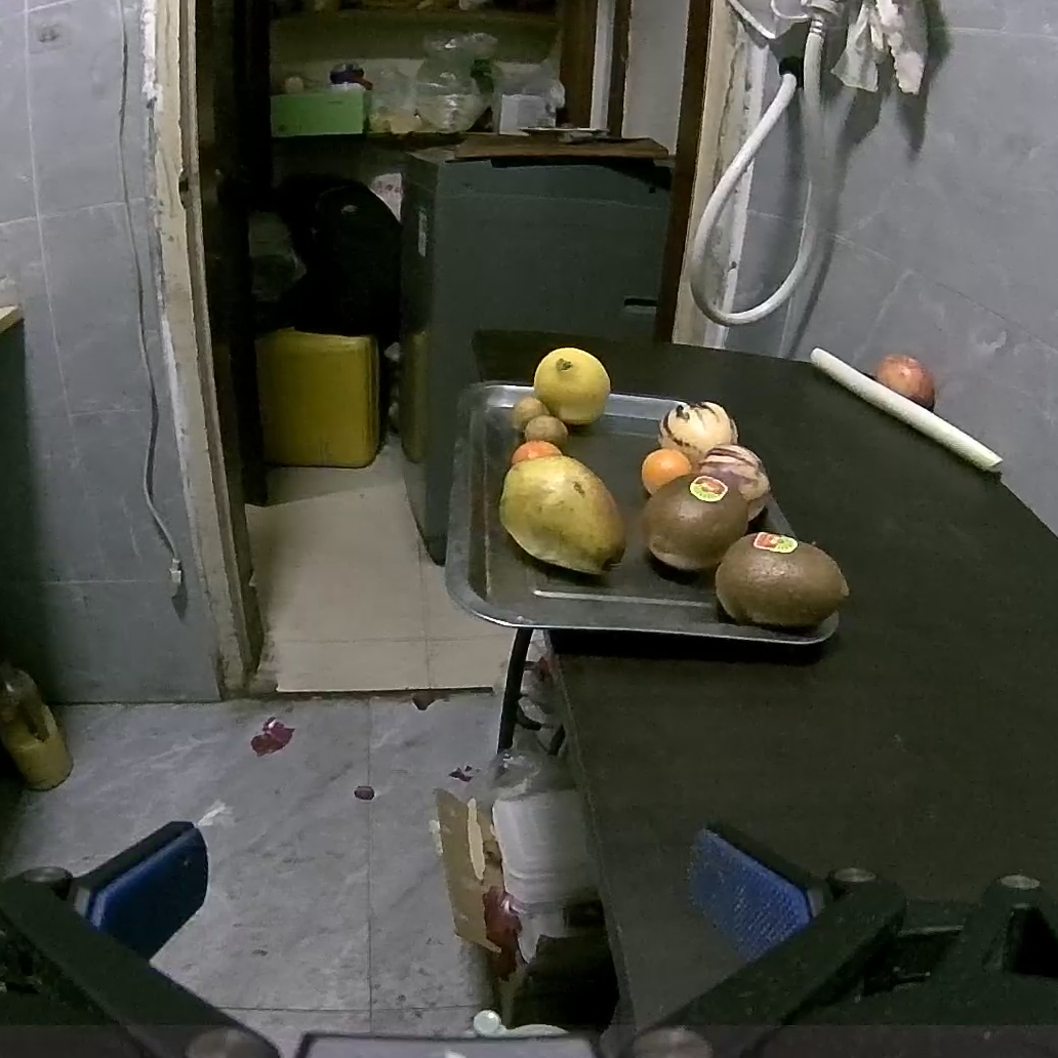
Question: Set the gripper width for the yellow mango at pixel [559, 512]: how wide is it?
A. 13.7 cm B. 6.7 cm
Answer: B

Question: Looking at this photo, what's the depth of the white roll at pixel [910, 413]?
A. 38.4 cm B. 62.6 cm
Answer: B

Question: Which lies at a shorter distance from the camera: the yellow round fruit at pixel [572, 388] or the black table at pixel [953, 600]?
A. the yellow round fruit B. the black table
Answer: B

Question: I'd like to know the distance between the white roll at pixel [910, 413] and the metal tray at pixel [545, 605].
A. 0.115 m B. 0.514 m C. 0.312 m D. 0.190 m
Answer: B

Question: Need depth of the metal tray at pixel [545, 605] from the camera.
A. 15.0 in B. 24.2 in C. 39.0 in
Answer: A

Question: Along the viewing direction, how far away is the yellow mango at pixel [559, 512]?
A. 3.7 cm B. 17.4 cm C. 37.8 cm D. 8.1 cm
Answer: C

